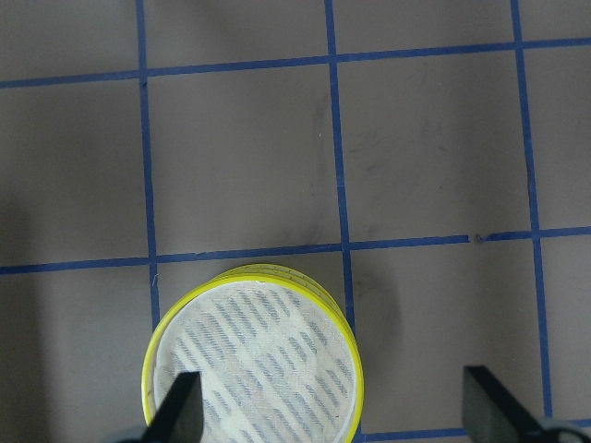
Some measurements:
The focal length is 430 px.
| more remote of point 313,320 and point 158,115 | Point 158,115 |
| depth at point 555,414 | 52.8 cm |
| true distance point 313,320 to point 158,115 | 32.3 cm |
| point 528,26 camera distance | 54.0 cm |
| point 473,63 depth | 54.0 cm |
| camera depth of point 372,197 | 53.9 cm |
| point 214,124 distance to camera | 54.4 cm |
